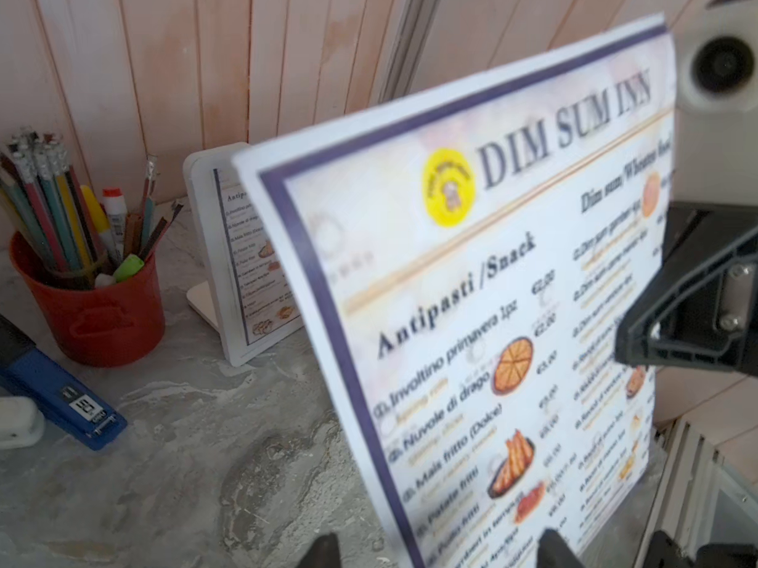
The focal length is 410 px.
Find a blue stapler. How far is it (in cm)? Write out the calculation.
Pixel: (1, 352)
Edge pixels: (16, 394), (45, 355)
Span in pixels = sqrt((45 - 16)**2 + (394 - 355)**2) = 49 px
True span ~ 4.0 cm
Distance = focal length * true span / span in pixels = 410 * 4.0 / 49 = 33.5 cm
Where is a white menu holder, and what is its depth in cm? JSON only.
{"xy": [244, 300], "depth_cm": 40.5}
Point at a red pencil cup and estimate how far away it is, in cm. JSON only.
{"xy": [104, 324], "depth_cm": 34.8}
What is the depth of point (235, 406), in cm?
42.5
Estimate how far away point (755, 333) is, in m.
0.17
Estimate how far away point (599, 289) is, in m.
0.14
